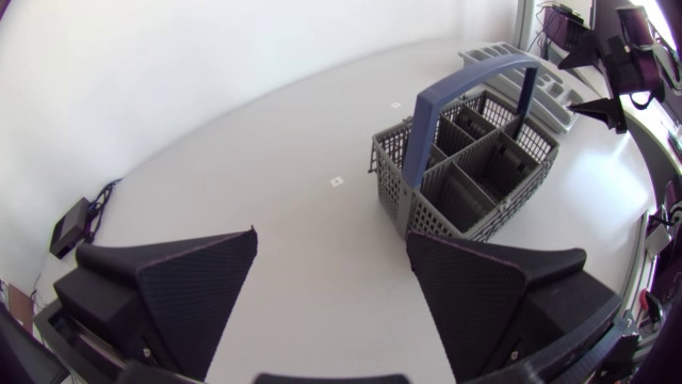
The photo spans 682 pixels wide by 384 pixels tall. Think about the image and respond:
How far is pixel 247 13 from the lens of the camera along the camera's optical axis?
1.518 feet

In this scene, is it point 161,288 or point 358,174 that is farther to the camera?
point 358,174

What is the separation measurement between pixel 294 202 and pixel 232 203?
0.375ft

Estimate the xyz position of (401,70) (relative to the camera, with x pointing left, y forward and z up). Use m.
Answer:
(-0.192, 0.600, 0.282)

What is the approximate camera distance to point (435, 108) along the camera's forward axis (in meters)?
0.152

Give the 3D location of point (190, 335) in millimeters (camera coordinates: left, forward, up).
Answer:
(42, 51, -48)

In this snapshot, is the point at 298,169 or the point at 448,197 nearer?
the point at 448,197

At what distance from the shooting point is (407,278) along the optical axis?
10.48 inches

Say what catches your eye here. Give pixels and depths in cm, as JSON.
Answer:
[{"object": "handle", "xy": [453, 82], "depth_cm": 15.4}]

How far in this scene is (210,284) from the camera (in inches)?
2.57

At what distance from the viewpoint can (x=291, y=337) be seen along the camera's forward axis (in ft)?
0.786

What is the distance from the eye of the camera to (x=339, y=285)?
27.7 centimetres

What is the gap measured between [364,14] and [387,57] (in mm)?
152

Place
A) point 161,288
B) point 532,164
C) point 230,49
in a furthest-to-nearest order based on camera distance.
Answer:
point 230,49
point 532,164
point 161,288

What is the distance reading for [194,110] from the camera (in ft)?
1.820

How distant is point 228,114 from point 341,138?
0.339 m

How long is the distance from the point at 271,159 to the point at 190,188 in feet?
0.608

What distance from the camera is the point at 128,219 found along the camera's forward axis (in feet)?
1.349
